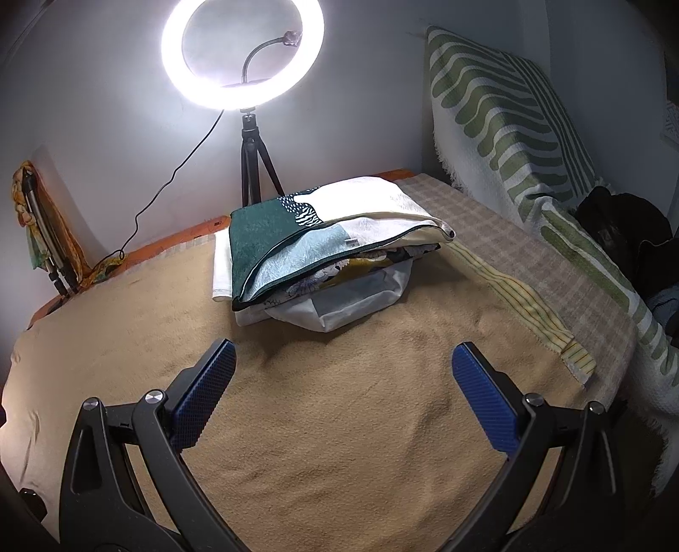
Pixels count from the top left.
the spot at (466, 251) distance to camera: 14 inches
point-to-point distance the tan blanket at (339, 424)–the checked cloth at (530, 271): 13 inches
estimated depth of the spot at (337, 295): 11 inches
closer: the tripod at (250, 156) or the checked cloth at (530, 271): the checked cloth
the spot at (160, 311) vs the tan blanket at (339, 424) farther: the spot at (160, 311)
lens-to-spot at (448, 471) distance: 6 inches
